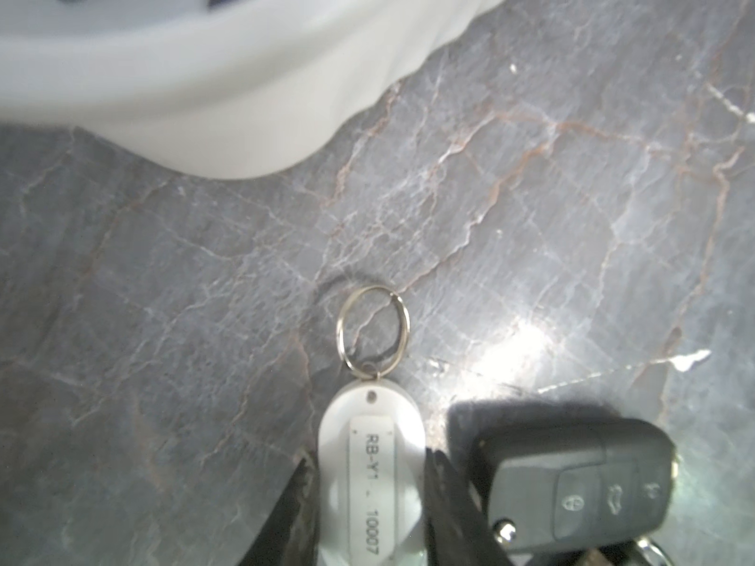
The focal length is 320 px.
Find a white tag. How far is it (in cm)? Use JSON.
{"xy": [370, 456], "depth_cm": 8.6}
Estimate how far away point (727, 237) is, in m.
0.114
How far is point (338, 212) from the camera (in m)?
0.098
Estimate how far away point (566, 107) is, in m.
0.106
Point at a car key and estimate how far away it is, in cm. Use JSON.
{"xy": [571, 484], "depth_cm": 9.1}
